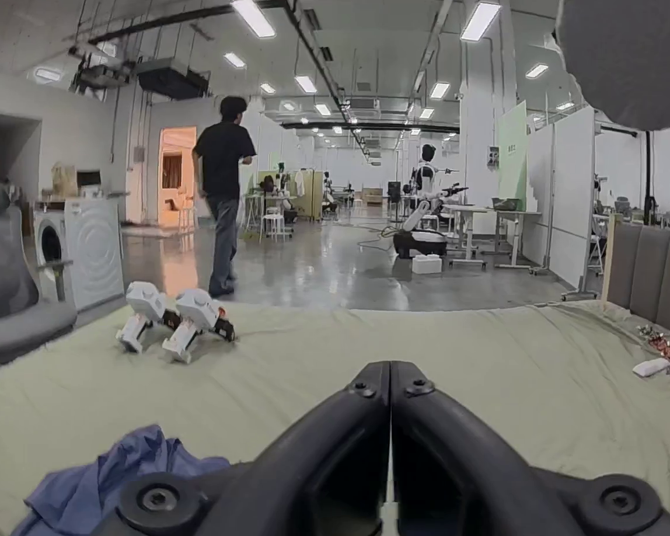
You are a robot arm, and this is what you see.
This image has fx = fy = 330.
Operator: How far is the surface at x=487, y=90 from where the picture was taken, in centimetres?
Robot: It's 522.4 centimetres away.
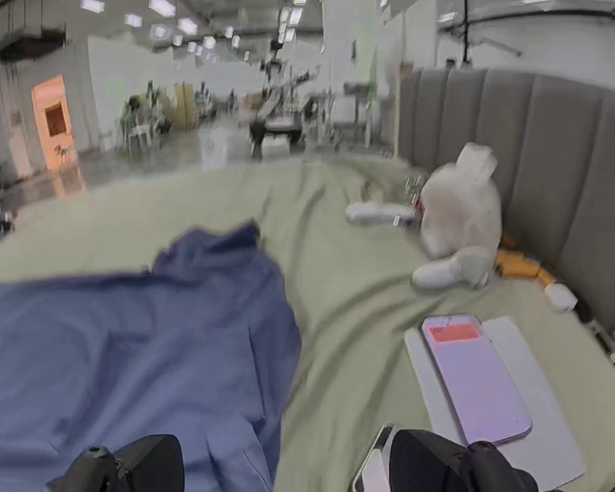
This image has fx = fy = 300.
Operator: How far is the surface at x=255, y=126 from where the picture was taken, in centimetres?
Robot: It's 396.2 centimetres away.
